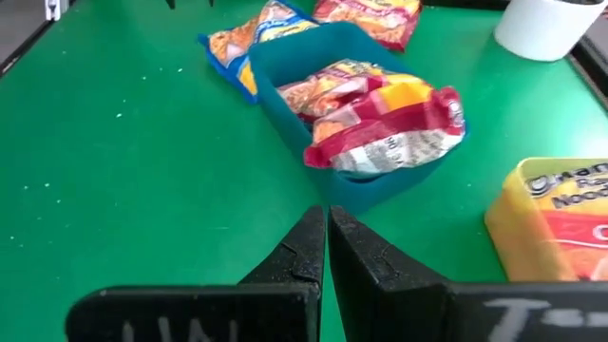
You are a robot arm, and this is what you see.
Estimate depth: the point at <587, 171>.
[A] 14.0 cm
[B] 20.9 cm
B
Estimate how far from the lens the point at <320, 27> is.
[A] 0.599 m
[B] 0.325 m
B
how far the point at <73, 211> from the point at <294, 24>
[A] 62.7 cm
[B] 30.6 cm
B
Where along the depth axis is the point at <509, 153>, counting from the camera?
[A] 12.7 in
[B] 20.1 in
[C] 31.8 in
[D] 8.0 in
A
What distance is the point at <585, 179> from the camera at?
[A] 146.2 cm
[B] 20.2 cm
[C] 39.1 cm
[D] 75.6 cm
B
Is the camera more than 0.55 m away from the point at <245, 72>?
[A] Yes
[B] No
B
